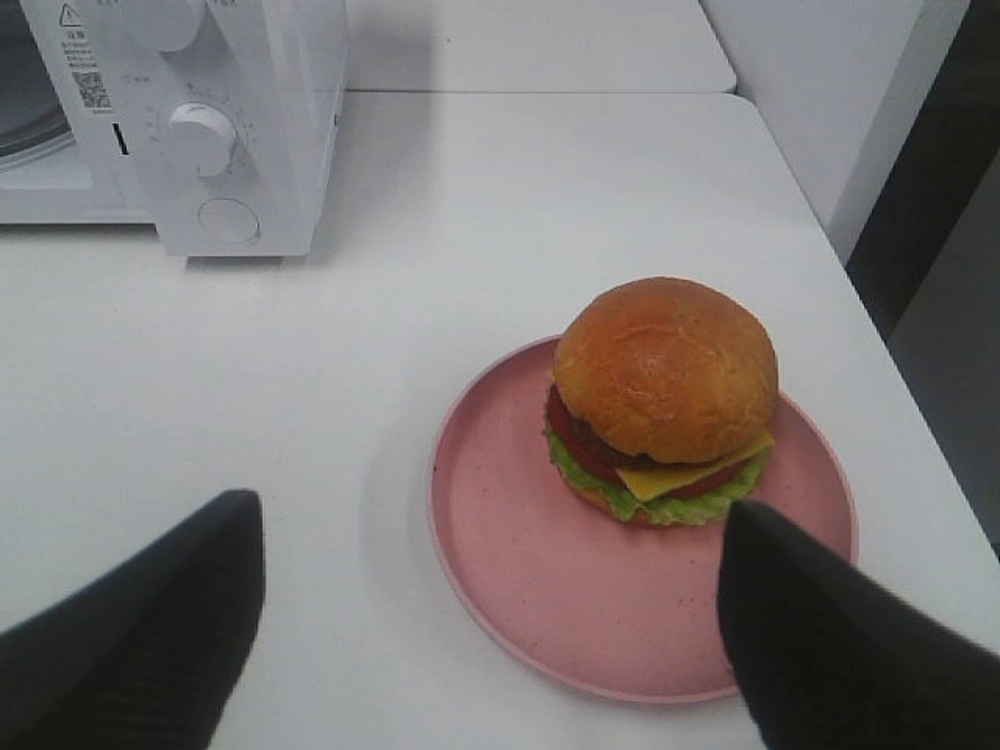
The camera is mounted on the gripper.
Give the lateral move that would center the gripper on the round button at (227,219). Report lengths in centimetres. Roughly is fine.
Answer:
16 cm left
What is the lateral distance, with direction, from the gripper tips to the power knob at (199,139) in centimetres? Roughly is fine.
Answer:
16 cm left
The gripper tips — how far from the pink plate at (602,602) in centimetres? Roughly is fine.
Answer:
25 cm
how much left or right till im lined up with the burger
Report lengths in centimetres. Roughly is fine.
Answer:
7 cm right
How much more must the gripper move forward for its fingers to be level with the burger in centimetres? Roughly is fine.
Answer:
20 cm
